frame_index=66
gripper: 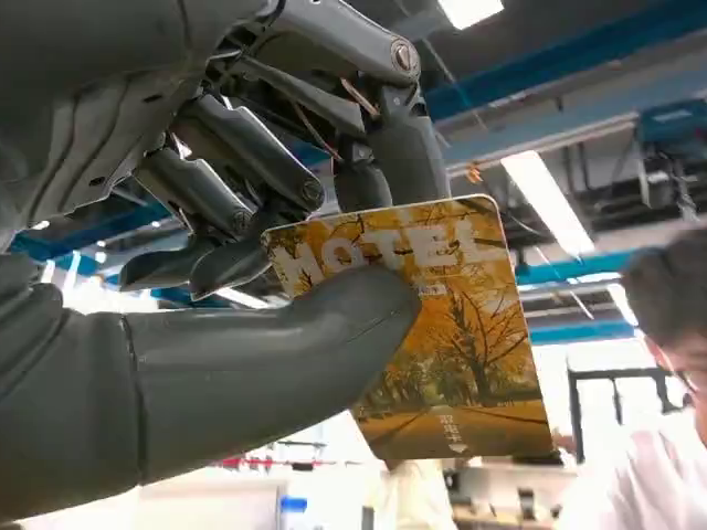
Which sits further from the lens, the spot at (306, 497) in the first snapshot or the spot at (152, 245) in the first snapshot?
the spot at (152, 245) in the first snapshot
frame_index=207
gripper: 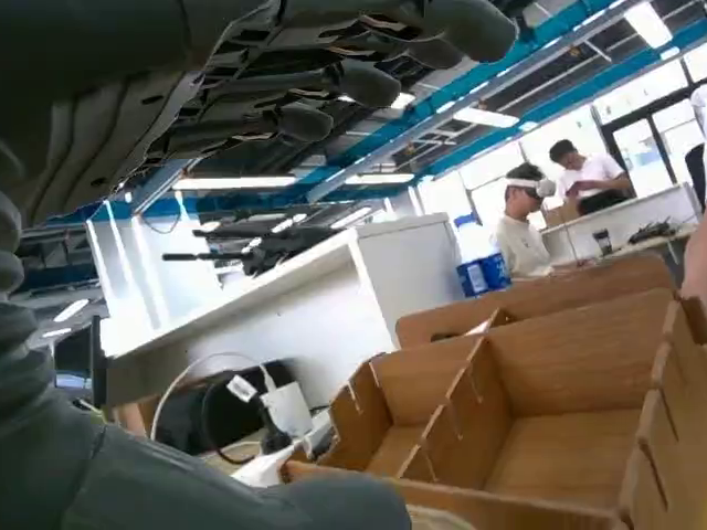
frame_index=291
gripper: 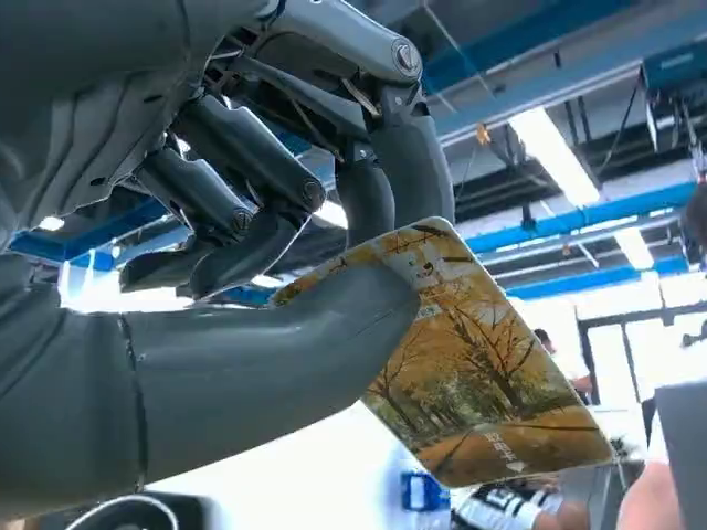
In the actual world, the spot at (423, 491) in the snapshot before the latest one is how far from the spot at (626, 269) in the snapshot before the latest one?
0.5 ft
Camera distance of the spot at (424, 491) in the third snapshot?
1.8 ft
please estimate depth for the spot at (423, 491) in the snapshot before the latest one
0.6 ft
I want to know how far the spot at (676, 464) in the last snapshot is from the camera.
1.0 ft
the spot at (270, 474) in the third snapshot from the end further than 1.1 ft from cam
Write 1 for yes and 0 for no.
1
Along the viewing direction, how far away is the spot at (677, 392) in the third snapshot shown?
1.0 ft
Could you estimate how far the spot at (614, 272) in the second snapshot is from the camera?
0.7 ft
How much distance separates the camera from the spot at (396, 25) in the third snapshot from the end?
6.8 ft
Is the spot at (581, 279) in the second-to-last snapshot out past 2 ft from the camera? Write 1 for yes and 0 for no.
0
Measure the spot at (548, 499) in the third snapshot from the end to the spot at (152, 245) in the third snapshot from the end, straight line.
10.4 ft
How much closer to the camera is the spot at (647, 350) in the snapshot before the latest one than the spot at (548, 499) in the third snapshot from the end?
5.9 ft
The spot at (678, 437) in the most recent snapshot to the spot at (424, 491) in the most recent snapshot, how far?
1.1 ft
